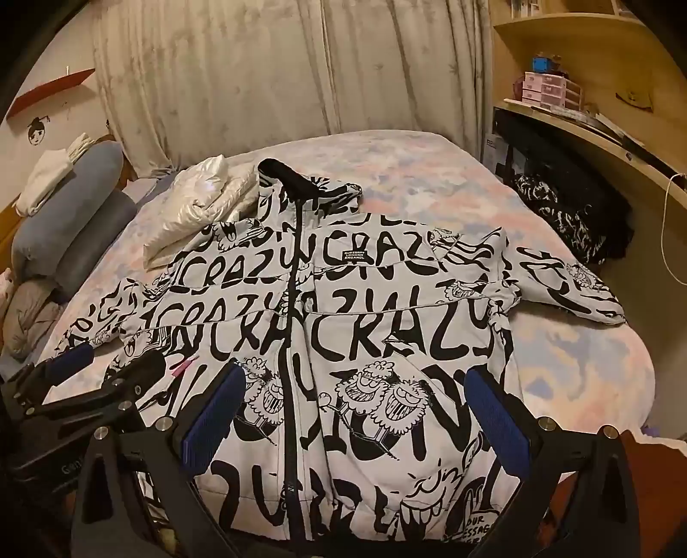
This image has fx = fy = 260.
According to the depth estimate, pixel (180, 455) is 0.059 meters from the camera.
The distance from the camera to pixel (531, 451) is 0.052 meters.
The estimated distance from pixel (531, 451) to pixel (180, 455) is 0.110 meters.
